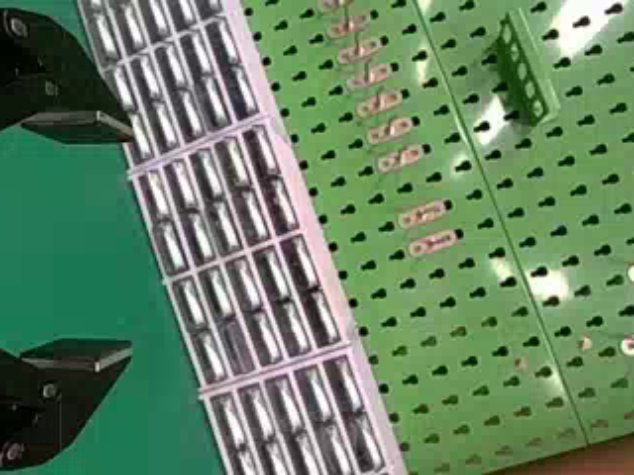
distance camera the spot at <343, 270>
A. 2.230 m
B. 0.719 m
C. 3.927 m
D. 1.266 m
B
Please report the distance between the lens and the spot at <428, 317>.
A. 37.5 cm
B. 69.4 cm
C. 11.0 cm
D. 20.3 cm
B
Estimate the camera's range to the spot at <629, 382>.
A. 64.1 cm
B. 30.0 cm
A
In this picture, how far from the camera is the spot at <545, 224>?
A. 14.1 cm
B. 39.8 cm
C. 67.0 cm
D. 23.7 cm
C
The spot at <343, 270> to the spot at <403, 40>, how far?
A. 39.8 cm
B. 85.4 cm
A
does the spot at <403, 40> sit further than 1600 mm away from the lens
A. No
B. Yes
A
